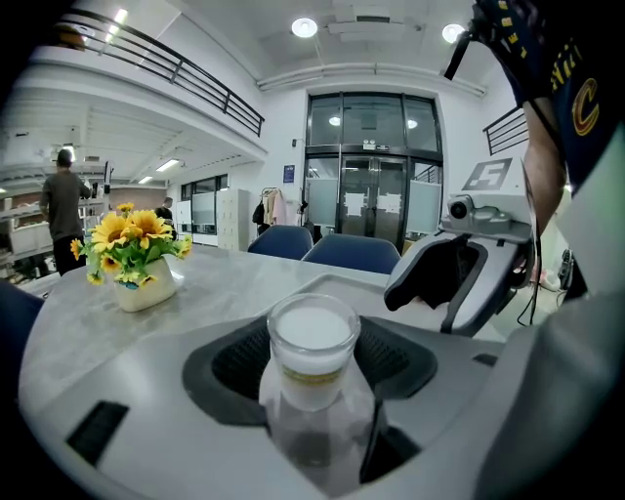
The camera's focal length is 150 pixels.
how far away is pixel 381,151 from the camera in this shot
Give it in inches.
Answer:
Around 118.1 in.
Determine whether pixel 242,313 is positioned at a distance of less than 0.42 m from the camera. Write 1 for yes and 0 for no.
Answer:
1
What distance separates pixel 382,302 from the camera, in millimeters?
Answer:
248 mm from the camera.
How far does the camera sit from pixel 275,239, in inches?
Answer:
It's roughly 34.7 in from the lens.
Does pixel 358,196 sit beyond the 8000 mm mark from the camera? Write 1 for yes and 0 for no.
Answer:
0
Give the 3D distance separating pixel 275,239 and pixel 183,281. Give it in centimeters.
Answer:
Somewhere around 61.5 cm.
